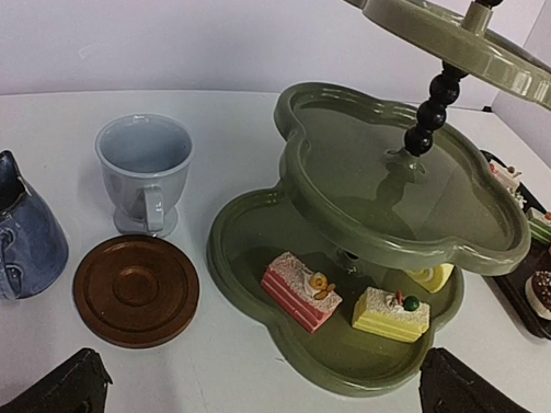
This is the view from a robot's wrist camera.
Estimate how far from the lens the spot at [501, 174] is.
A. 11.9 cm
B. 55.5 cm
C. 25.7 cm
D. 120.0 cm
B.
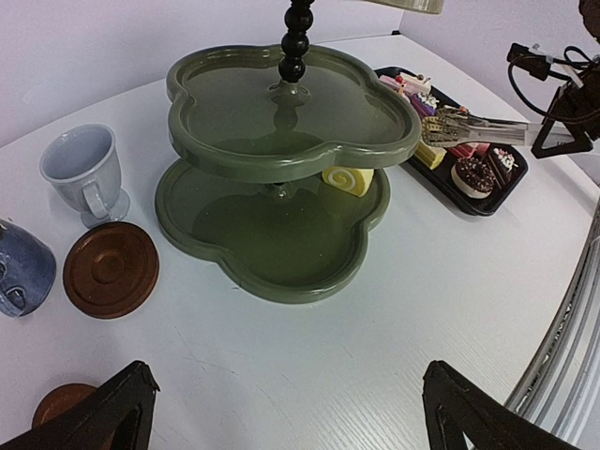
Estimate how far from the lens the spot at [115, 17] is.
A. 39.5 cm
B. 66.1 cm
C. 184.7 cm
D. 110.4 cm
A.
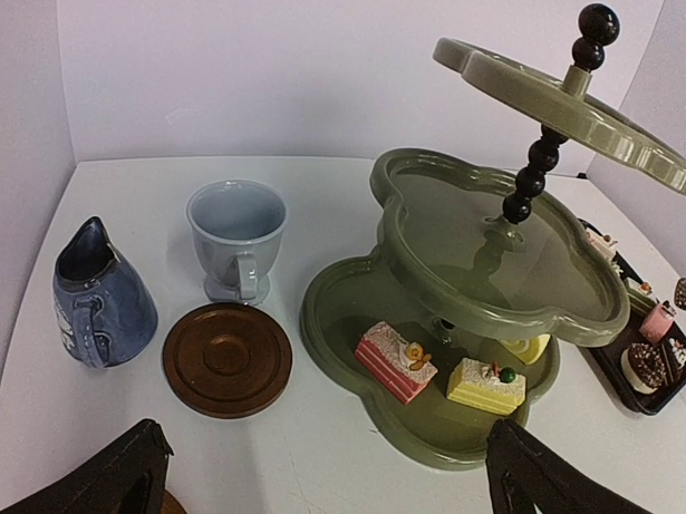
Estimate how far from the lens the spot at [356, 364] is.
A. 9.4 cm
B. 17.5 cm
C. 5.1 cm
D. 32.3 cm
D.
